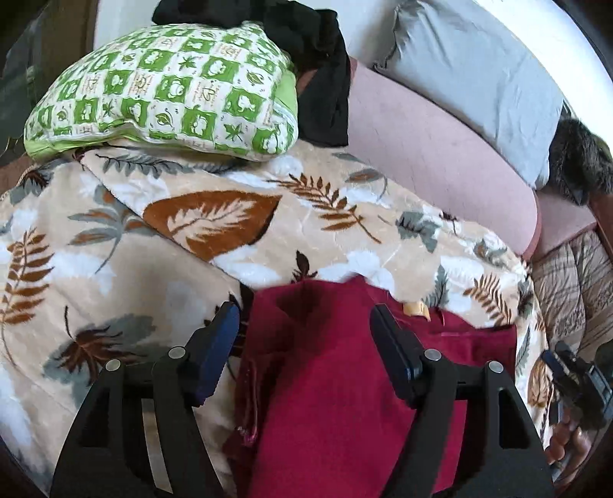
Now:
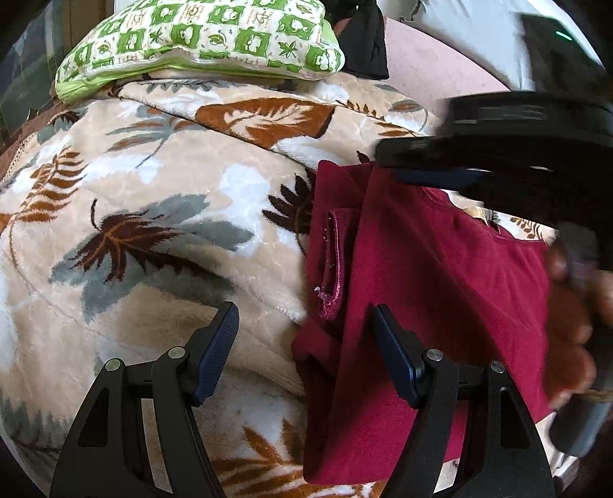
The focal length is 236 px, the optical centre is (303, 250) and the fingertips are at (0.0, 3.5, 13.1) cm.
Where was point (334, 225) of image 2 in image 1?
[252, 372]
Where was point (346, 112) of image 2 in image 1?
[291, 203]
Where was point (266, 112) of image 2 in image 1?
[210, 208]
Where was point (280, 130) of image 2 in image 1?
[218, 242]
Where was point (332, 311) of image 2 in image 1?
[249, 444]
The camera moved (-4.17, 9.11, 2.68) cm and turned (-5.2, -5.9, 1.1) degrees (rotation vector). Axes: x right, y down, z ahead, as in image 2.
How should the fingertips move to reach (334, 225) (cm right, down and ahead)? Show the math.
In image 1: (252, 372)
Lens distortion: too large to triangulate
Depth ~ 14.6 cm
Right of the camera = (x - centre x) * depth / focal length = (334 - 303) * 14.6 / 236 = 1.9 cm
Down from the camera = (y - centre y) * depth / focal length = (225 - 250) * 14.6 / 236 = -1.5 cm
Offset = (right, down, depth) - fingertips = (1.9, -1.5, 14.6) - (0.0, 3.5, 13.1) = (1.9, -5.0, 1.5) cm
Between the fingers? no
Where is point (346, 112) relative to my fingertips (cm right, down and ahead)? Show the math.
In image 1: (291, 203)
Lens distortion: too large to triangulate
Depth ~ 25.6 cm
Right of the camera ~ 5.3 cm
Down from the camera ~ -17.3 cm
Offset = (right, down, depth) - fingertips = (5.3, -17.3, 25.6) - (0.0, 3.5, 13.1) = (5.3, -20.8, 12.5) cm
Between the fingers? no
